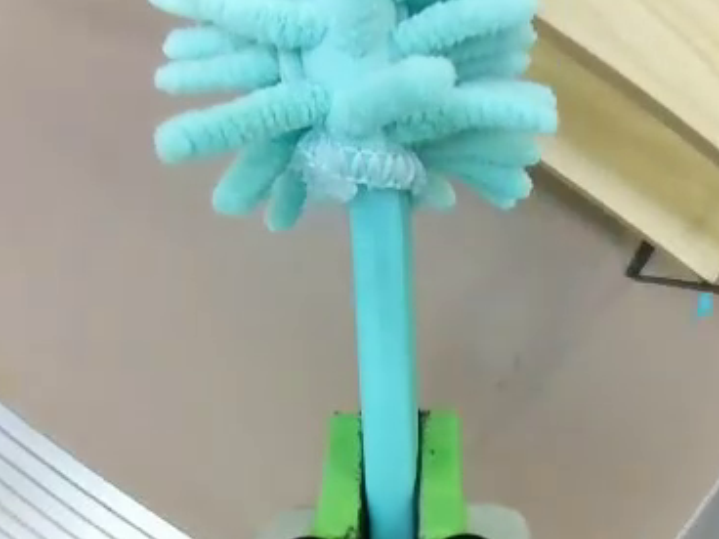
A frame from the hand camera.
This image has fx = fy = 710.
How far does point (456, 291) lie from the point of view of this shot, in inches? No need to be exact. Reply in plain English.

It's about 22 inches away.

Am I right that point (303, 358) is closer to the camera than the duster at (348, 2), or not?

no

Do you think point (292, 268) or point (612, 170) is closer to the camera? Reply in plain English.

point (612, 170)

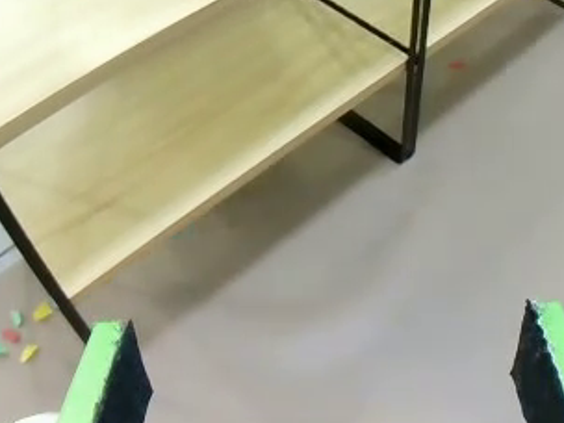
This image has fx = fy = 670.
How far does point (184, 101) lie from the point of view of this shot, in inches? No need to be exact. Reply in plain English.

It's about 25 inches away.

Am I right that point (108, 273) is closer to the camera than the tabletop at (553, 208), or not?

yes

